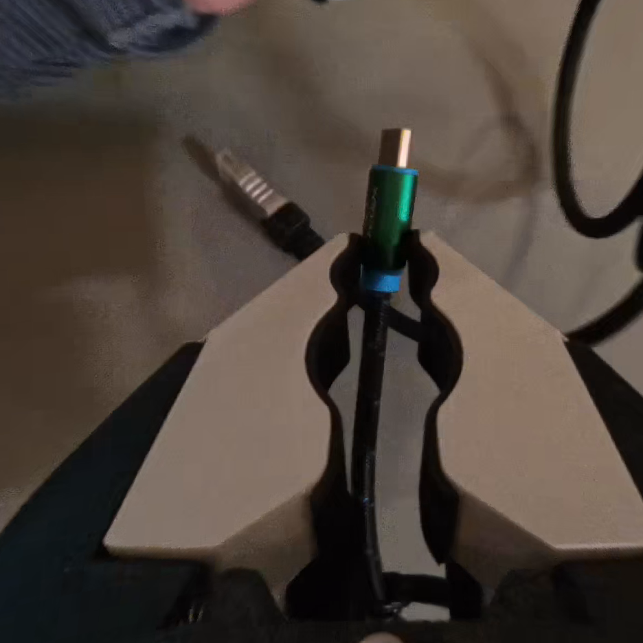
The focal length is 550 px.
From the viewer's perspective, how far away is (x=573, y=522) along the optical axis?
0.213 ft

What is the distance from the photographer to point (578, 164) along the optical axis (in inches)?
9.62

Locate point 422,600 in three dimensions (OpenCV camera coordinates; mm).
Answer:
(40, 105, 216)

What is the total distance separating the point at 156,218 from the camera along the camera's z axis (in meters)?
0.25

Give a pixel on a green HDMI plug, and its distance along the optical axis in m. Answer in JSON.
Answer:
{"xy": [390, 207], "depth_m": 0.134}

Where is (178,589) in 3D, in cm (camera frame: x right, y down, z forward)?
(-1.5, 2.9, 6.5)

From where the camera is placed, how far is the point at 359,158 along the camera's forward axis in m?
0.25

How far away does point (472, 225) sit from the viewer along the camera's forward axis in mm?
242

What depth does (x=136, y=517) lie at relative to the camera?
0.238 feet

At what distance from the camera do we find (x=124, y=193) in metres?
0.25

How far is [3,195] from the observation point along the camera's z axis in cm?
25.2
